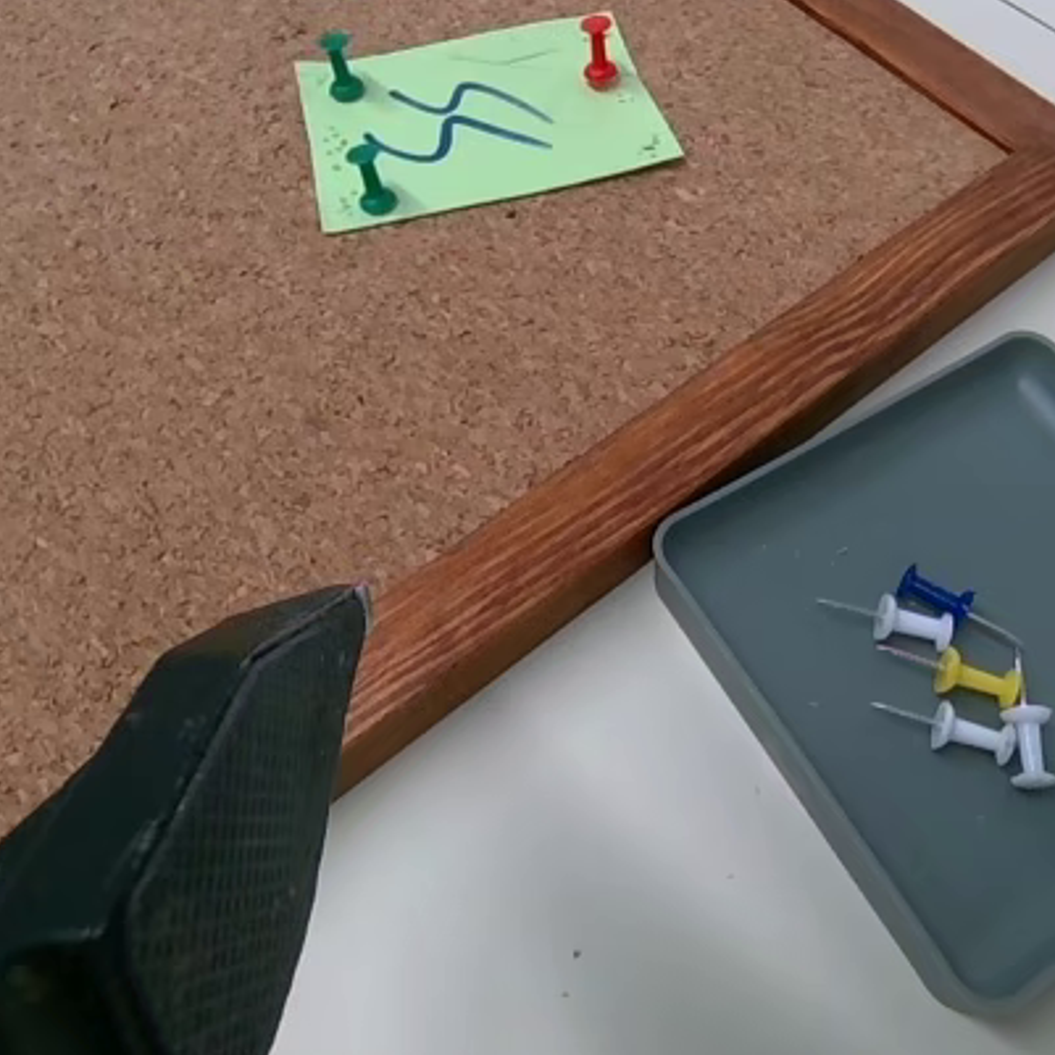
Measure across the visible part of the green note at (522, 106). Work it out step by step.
Actual size ≈ 7.4 cm
Edges: (307, 149), (643, 83)
Size in pixels = √((643 - 307)² + (149 - 83)²) = 342 px
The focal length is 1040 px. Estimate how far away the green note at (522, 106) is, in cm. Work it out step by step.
Depth = focal length · actual size / size in pixels = 1040 · 7.4 / 342 = 22.5 cm
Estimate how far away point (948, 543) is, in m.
0.187
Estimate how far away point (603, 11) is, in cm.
24.3
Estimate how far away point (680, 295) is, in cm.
20.3
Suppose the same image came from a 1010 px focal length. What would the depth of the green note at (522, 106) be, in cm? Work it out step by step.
Depth = focal length · actual size / size in pixels = 1010 · 7.4 / 342 = 21.9 cm
